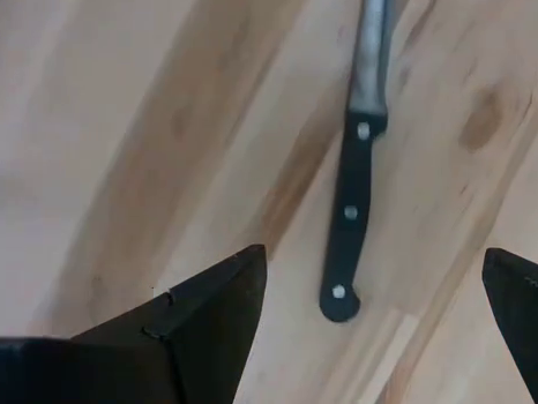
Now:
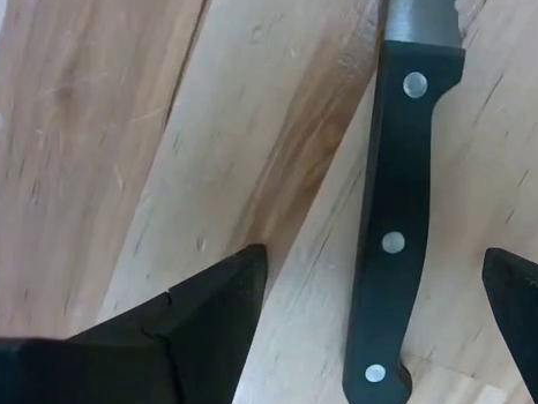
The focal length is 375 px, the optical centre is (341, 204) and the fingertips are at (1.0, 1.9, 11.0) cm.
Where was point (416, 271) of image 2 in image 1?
[362, 229]
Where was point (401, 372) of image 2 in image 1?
[354, 296]
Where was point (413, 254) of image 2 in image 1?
[361, 219]
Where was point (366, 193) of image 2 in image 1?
[335, 189]
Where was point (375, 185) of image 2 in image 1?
[341, 183]
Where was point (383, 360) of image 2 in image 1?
[344, 283]
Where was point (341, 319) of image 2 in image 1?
[318, 267]
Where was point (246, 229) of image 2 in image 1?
[261, 216]
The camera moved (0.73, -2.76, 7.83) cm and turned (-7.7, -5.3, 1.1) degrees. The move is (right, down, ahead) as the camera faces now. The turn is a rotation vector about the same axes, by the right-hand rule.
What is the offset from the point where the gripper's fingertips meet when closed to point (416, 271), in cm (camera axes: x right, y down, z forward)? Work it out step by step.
Match in image 1: (362, 229)
Lens distortion: small
Corrected for the turn = (362, 229) rotated by (7.7, 5.3, -1.1) degrees = (397, 178)
Shift in y = 178 - 271 = -93 px
Pixels from centre = 178 - 204 = -26 px
Depth = (focal length * move down - pixels from centre * move ahead) / shift = (375 * (-2.76) - (-26) * 7.83) / (-93) = (-1035 - (-203.58)) / (-93) = -831.42 / (-93) = 8.9 cm
Right of the camera = (x - centre x) * depth / focal length = (416 - 341) * 8.9 / 375 = 1.8 cm
Down from the camera = (y - centre y) * depth / focal length = (271 - 204) * 8.9 / 375 = 1.6 cm
Offset = (right, down, depth) - fingertips = (1.8, 1.6, 8.9) - (1.0, 1.9, 11.0) = (0.8, -0.3, -2.1) cm
If I closed now, would that point be between the fingertips? yes
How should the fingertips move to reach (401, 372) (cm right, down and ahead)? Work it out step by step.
Match in image 1: (354, 296)
Lens distortion: small
Corrected for the turn = (354, 296) rotated by (7.7, 5.3, -1.1) degrees = (390, 244)
Shift in y = 244 - 372 = -128 px
Pixels from centre = 244 - 204 = 40 px
Depth = (focal length * move down - pixels from centre * move ahead) / shift = (375 * (-2.76) - 40 * 7.83) / (-128) = (-1035 - 313.2) / (-128) = -1348.2 / (-128) = 10.5 cm
Right of the camera = (x - centre x) * depth / focal length = (401 - 341) * 10.5 / 375 = 1.7 cm
Down from the camera = (y - centre y) * depth / focal length = (372 - 204) * 10.5 / 375 = 4.7 cm
Offset = (right, down, depth) - fingertips = (1.7, 4.7, 10.5) - (1.0, 1.9, 11.0) = (0.7, 2.8, -0.5) cm
If I closed now, would that point be between the fingertips? no
